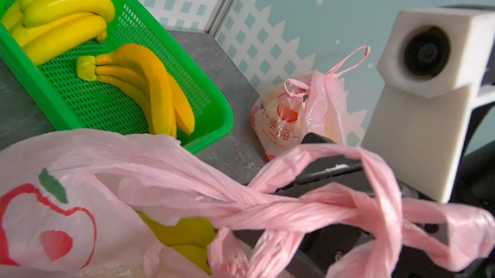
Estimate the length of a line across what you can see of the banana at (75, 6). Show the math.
True span ~ 13.4 cm
Edges: (24, 10), (112, 4)
Span in the image = sqrt((112 - 24)**2 + (10 - 4)**2) = 88 px
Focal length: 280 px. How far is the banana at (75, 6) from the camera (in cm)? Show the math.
Depth = focal length * true span / span in the image = 280 * 13.4 / 88 = 42.6 cm
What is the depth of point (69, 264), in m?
0.138
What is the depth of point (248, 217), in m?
0.107
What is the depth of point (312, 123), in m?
0.529
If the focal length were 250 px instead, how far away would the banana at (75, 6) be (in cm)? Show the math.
Depth = focal length * true span / span in the image = 250 * 13.4 / 88 = 38.1 cm
